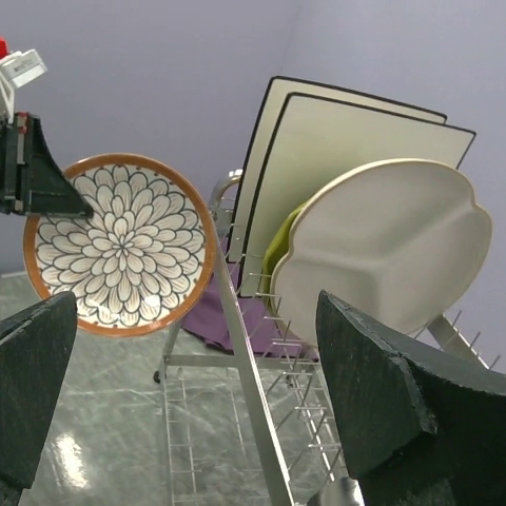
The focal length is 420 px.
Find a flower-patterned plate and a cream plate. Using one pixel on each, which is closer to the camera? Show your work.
Flower-patterned plate: at (135, 264), depth ≈ 47.2 cm
Cream plate: at (393, 237), depth ≈ 36.5 cm
Comparison: 36.5 < 47.2
Answer: cream plate
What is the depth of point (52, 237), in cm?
44.9
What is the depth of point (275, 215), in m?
0.420
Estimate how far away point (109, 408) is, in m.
0.674
